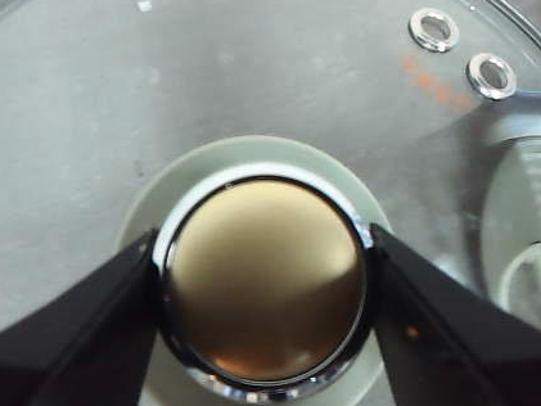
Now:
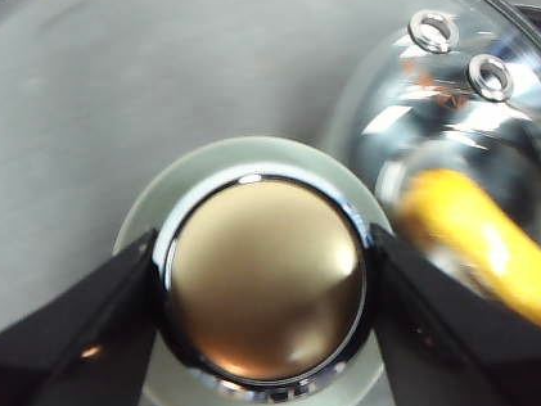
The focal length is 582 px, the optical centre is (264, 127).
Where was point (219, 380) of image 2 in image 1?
moved
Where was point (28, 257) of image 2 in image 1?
hidden
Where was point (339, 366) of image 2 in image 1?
moved
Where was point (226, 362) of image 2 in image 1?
moved
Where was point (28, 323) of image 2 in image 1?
on the gripper
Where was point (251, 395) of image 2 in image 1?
moved
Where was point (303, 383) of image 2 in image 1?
moved
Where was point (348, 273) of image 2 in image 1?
moved
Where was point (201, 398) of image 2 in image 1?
moved
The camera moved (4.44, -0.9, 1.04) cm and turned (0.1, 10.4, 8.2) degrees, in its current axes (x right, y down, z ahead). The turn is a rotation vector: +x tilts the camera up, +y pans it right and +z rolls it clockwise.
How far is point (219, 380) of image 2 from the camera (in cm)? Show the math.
Match in image 1: it moved, so can't triangulate
Estimated depth ≈ 10.1 cm
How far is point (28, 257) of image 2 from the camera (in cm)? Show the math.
Match in image 1: hidden, so can't triangulate
Estimated depth ≈ 44.5 cm
